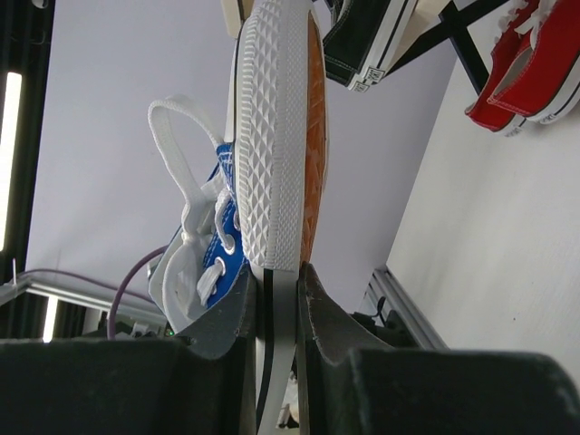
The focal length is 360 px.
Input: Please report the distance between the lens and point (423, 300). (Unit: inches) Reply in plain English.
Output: Point (423, 300) is at a depth of 25.9 inches.
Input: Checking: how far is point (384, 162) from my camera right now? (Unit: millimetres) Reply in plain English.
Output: The estimated depth of point (384, 162) from the camera is 892 millimetres.
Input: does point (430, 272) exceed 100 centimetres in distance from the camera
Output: No.
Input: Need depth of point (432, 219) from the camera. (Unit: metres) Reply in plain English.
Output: Point (432, 219) lies at roughly 0.708 metres from the camera.
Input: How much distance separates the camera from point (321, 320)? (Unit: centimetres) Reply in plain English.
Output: The z-distance from the camera to point (321, 320) is 8.5 centimetres.
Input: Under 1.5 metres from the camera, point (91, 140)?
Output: Yes.
